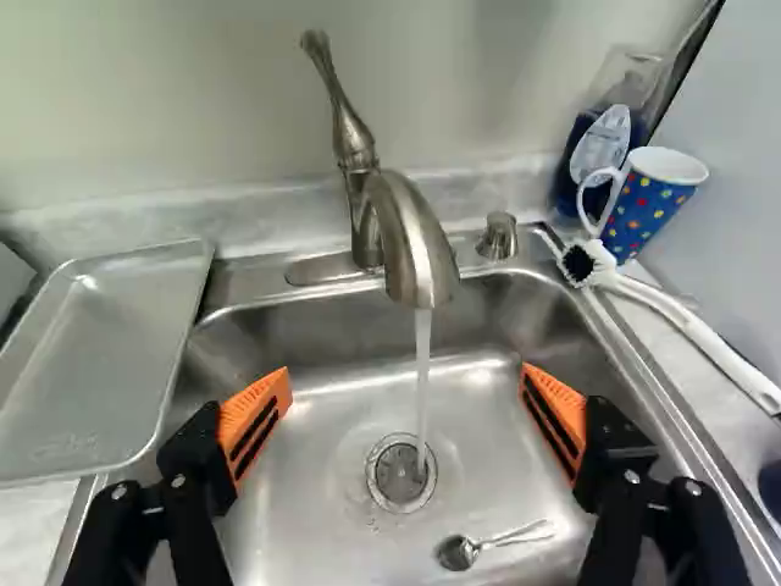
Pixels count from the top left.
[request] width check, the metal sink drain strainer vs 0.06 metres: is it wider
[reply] yes
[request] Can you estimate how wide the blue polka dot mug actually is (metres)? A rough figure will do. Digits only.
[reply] 0.09
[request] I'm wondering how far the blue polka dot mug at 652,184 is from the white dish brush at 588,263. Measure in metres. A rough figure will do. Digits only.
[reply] 0.11
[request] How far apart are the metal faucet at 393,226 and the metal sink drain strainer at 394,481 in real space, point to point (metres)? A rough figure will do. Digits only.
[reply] 0.42
